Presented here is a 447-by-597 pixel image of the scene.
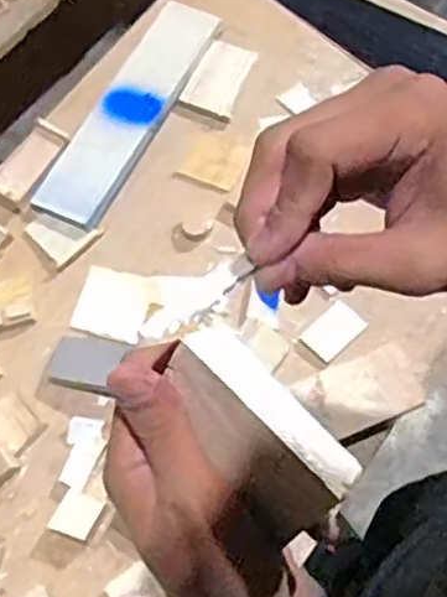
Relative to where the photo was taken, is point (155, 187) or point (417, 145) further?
point (155, 187)

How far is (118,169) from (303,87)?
239mm

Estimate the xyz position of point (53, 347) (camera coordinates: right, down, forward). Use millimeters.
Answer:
(-176, 50, 797)

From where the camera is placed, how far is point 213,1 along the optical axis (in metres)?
0.94

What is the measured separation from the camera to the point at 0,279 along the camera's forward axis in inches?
32.45

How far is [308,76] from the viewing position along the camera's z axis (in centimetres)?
90.9

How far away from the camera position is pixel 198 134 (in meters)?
0.88

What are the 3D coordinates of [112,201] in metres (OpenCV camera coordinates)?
(-0.124, -0.108, 0.852)

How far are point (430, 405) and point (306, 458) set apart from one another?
51.12 inches

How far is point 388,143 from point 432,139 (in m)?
0.02

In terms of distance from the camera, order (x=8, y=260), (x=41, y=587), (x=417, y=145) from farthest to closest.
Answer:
(x=8, y=260)
(x=41, y=587)
(x=417, y=145)

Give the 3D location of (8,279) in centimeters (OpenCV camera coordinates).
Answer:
(-23.1, -2.1, 82.4)

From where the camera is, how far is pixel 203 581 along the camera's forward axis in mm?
288

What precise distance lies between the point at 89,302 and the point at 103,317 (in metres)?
0.02

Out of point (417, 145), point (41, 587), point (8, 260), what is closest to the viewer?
point (417, 145)

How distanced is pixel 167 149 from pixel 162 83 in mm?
81

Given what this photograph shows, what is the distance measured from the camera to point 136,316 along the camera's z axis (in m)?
0.81

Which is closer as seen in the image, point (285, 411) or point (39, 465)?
point (285, 411)

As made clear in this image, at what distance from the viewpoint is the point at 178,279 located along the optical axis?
2.697ft

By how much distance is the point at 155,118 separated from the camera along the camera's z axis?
885mm

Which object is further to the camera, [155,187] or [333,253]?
[155,187]

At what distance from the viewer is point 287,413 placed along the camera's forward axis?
27.7cm

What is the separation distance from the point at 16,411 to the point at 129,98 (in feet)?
1.23
